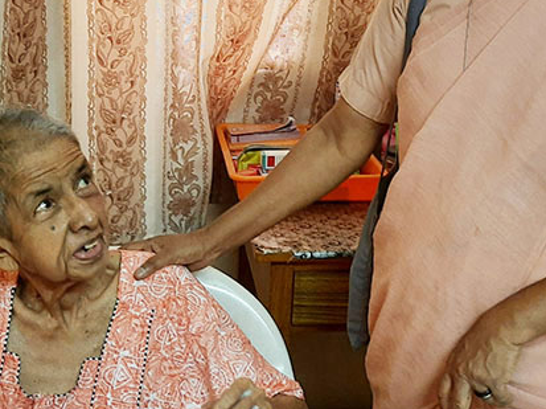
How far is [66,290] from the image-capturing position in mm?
1521

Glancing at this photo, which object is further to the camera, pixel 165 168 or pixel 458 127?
pixel 165 168

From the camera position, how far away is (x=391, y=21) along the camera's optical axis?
1679 millimetres

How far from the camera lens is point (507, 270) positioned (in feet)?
4.75

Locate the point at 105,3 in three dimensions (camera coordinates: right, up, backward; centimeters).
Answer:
(-42, 50, -231)

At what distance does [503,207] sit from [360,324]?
0.57 meters

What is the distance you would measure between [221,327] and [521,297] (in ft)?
1.61

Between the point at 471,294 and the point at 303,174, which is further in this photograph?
the point at 303,174

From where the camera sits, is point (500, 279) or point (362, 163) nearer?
point (500, 279)

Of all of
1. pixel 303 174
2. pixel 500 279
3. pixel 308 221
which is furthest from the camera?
pixel 308 221

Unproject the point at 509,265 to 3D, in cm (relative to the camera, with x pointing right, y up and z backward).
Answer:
(37, -9, -145)

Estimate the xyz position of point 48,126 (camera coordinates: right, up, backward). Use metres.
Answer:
(-0.36, 0.13, -1.50)

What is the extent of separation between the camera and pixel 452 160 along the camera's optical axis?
1.48 metres

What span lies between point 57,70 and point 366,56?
102 cm

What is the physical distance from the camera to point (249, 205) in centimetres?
180

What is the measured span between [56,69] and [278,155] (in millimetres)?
631

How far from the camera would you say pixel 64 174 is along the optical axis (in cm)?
148

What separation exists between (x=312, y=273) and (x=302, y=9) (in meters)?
0.77

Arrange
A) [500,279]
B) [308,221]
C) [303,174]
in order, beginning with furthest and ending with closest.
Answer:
[308,221] → [303,174] → [500,279]

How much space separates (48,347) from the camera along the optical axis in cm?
152

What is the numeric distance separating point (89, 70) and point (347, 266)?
854 millimetres

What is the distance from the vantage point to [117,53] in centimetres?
235

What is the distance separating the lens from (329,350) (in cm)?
302
